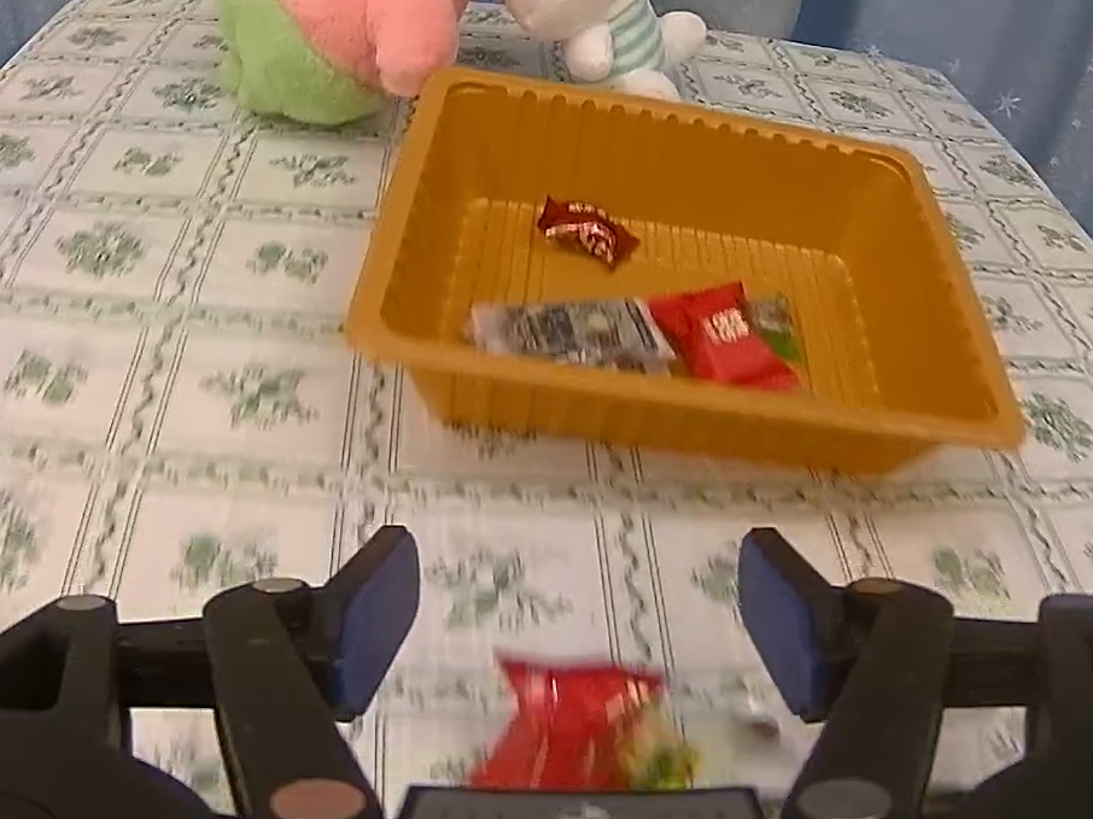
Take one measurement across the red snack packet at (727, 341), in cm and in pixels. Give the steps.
Real size ≈ 3.4 cm
Endpoints: (688, 365), (752, 326)
Size in the image = sqrt((752 - 688)^2 + (365 - 326)^2) = 75 px
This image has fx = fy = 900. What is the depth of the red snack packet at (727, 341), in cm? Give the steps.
Distance from the camera = focal length * real size / size in the image = 900 * 3.4 / 75 = 40.8 cm
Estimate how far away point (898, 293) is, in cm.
44.1
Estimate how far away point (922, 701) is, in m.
0.07
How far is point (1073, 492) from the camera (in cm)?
39.8
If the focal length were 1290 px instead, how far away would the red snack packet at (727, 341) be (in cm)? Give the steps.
Distance from the camera = focal length * real size / size in the image = 1290 * 3.4 / 75 = 58.5 cm
